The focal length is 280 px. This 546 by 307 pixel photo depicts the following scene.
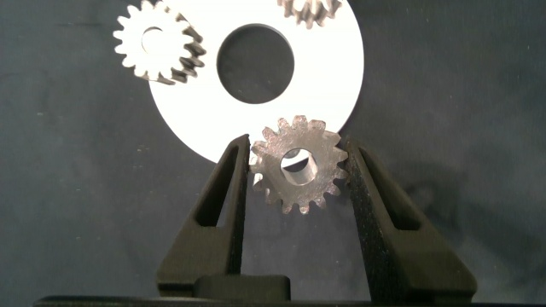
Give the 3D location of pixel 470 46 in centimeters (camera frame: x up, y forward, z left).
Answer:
(7.3, 18.6, -13.4)

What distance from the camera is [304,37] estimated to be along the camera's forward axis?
0.585 feet

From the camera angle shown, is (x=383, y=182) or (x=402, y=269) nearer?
(x=402, y=269)

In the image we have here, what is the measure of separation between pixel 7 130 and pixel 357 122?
241mm

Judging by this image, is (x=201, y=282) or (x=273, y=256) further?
(x=273, y=256)

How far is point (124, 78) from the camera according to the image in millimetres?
184

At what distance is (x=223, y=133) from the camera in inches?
7.27

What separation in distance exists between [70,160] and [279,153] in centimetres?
16.5

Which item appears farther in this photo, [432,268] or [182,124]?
[182,124]

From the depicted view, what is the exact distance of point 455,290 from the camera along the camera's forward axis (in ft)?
0.205

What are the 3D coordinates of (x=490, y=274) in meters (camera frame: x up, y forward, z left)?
(-0.092, 0.208, -0.165)

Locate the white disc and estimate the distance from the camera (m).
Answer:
[342,77], 0.182 m

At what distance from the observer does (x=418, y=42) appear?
0.185 metres

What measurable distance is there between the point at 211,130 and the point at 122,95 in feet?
0.214

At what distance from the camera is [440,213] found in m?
0.201

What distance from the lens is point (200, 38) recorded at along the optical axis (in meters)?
0.173

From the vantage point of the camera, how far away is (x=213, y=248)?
70mm

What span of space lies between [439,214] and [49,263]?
289 millimetres
